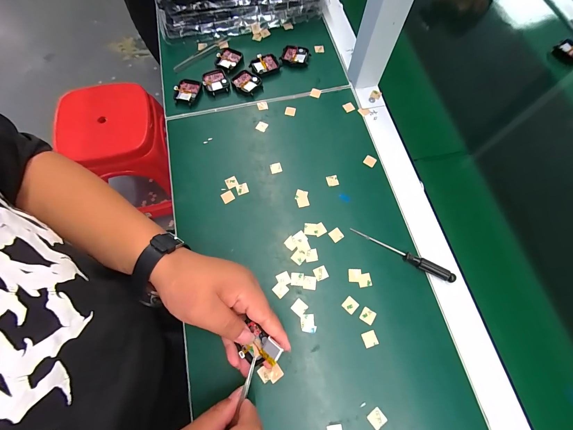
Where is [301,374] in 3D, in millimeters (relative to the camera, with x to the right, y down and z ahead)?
(16, 176, 289)

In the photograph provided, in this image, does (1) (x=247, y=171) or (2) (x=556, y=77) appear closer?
(1) (x=247, y=171)

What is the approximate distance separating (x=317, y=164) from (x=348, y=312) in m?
0.20

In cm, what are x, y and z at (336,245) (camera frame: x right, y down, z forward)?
(6.5, 4.0, 33.7)

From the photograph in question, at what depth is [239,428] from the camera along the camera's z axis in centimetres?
20.5

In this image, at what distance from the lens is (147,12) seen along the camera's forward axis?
3.199 feet

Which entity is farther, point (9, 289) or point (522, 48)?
point (522, 48)

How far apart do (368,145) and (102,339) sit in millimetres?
391

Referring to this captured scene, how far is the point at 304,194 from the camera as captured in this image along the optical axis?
361 mm

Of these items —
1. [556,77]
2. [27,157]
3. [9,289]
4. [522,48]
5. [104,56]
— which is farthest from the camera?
[104,56]

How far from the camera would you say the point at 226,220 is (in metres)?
0.35

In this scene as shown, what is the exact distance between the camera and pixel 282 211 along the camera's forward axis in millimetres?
356

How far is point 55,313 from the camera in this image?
0.644ft

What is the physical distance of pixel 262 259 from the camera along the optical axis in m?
0.33

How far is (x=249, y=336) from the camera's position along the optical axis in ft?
0.88

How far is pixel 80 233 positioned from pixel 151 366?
0.563ft

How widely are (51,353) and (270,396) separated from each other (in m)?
0.20

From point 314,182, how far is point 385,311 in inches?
7.38

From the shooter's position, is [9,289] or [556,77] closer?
[9,289]

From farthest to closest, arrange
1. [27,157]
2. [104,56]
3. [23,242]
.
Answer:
[104,56]
[27,157]
[23,242]

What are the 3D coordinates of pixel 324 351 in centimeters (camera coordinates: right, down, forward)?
(4.3, 15.4, 29.5)

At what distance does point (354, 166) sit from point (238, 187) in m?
0.17

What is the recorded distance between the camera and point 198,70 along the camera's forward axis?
429 millimetres
